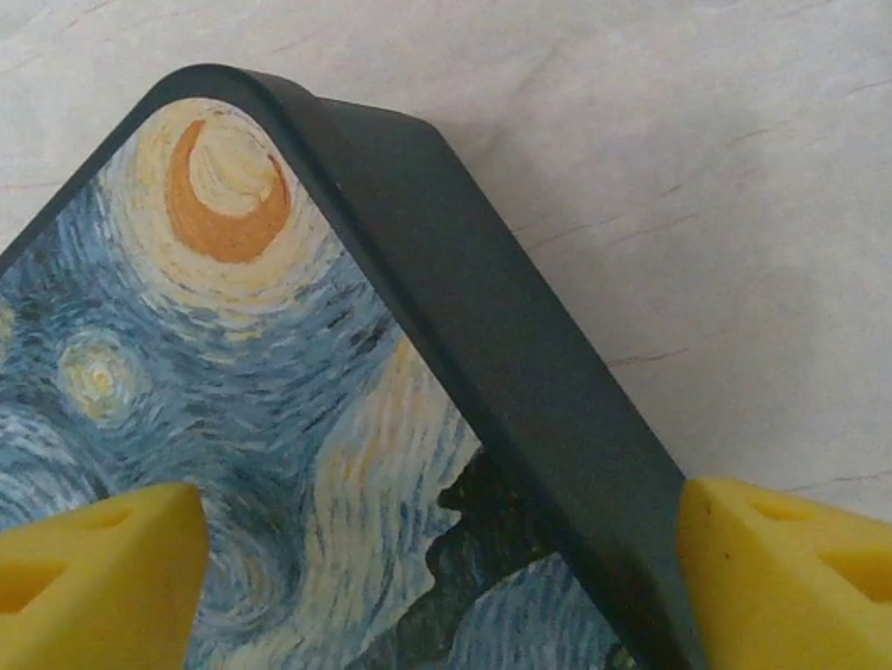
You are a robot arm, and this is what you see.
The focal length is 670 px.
(1) How far are the pincers' tips from the box near (470, 314) in m?
Solution: 0.029
